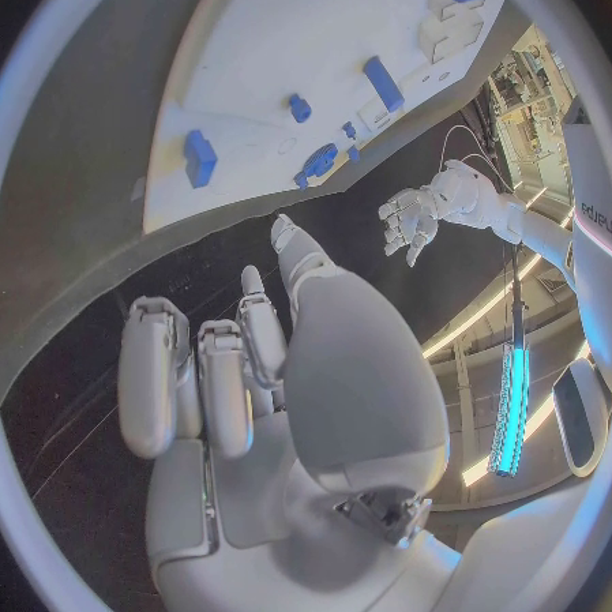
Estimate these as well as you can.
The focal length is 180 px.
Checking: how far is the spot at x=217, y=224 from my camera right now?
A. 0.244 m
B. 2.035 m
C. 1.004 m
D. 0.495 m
A. 0.244 m
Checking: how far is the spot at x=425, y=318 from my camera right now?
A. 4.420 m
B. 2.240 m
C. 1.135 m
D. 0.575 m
C. 1.135 m
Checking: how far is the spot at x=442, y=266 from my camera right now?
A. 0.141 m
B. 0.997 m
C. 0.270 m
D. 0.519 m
B. 0.997 m
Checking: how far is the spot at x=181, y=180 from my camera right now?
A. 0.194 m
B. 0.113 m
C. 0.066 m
B. 0.113 m
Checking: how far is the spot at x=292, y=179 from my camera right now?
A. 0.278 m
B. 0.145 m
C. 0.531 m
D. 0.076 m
A. 0.278 m
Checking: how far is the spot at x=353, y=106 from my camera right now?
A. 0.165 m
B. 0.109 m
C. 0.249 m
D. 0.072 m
A. 0.165 m
